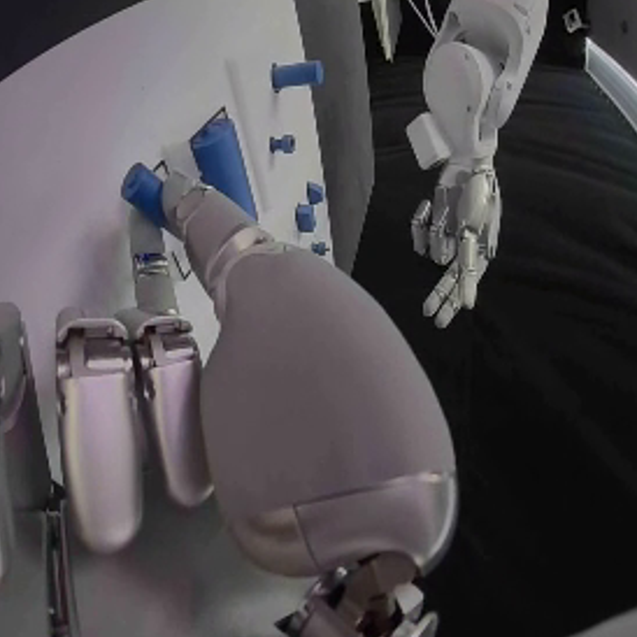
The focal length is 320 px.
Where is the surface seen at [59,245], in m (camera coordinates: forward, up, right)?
(0.101, 0.024, -0.111)

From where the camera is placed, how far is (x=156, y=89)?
0.14 meters

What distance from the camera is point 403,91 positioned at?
1.85 meters

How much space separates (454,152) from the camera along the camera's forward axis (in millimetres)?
354

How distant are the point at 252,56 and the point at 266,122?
0.153 ft

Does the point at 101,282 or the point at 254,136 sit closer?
the point at 101,282

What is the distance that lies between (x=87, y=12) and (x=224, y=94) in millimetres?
110

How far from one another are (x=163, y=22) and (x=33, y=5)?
8.0cm

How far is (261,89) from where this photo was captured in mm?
230

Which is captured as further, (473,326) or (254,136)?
(473,326)

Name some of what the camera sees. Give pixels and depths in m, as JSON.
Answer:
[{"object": "block", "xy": [226, 159], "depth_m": 0.161}]

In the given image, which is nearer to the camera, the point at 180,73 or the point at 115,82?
the point at 115,82

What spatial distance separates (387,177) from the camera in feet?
4.39

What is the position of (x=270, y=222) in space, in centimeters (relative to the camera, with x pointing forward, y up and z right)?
(27.7, 7.1, -4.2)

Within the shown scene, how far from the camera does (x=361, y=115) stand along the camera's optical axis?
625 mm

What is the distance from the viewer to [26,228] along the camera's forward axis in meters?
0.09

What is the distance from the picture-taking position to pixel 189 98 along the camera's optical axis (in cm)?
16.0

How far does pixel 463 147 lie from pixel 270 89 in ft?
0.77
